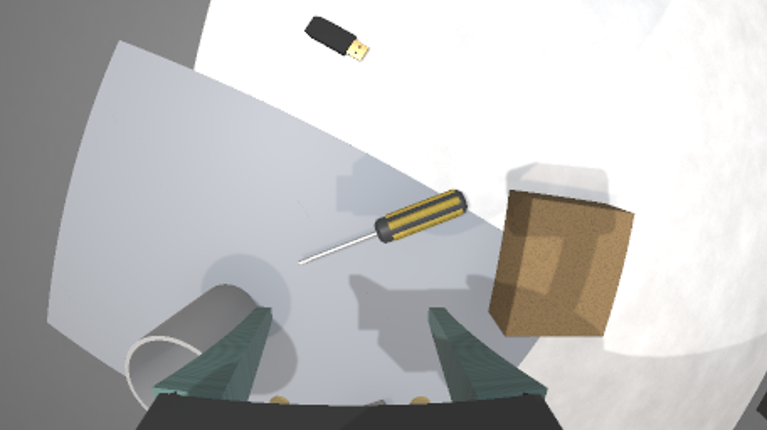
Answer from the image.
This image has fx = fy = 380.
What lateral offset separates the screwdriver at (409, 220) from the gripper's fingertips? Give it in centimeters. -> 4.1 cm right
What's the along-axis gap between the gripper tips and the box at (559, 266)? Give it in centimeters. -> 8.5 cm
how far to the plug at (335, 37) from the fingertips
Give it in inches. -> 7.7 in
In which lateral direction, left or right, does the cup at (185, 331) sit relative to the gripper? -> left
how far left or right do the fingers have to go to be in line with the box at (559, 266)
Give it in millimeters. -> 148 mm right
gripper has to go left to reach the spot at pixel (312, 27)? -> yes
